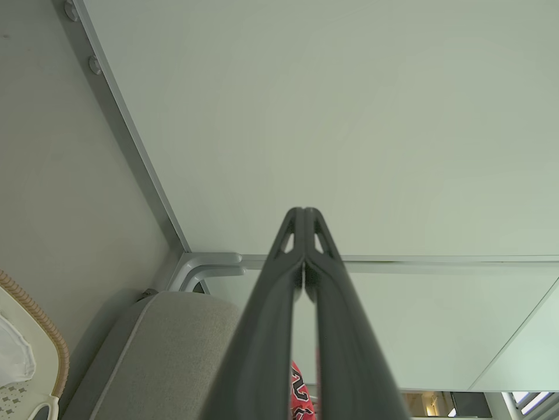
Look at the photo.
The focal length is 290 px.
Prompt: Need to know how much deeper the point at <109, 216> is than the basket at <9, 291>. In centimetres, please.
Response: 36.9 cm

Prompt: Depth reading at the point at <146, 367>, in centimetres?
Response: 58.3 cm

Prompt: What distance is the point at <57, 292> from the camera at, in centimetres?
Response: 55.3 cm

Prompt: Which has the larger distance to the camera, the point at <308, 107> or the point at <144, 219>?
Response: The point at <144, 219>

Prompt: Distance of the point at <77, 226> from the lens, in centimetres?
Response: 61.4 cm

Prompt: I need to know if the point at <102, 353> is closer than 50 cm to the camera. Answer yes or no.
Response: No

